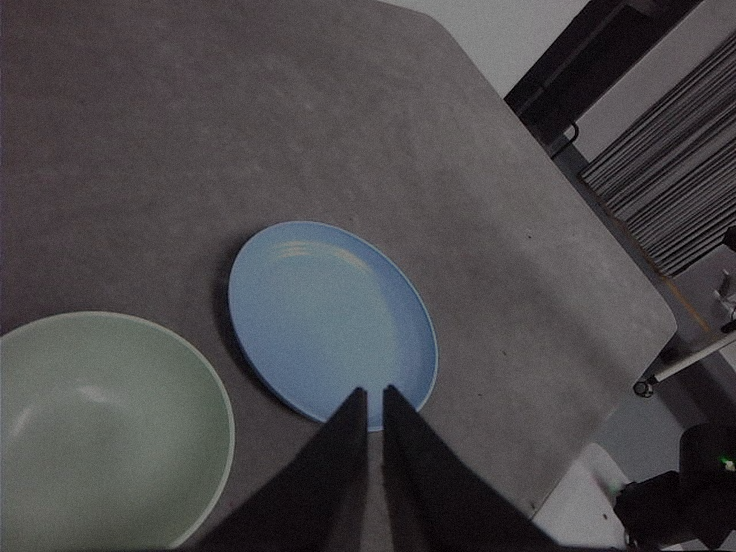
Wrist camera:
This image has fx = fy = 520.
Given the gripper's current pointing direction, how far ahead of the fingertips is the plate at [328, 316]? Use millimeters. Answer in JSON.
{"value_mm": 311}

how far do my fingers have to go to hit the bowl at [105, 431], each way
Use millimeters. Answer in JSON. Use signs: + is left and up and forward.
{"left_mm": 161, "up_mm": -123, "forward_mm": 153}

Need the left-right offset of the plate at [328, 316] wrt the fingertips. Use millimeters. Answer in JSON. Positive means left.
{"left_mm": 43}

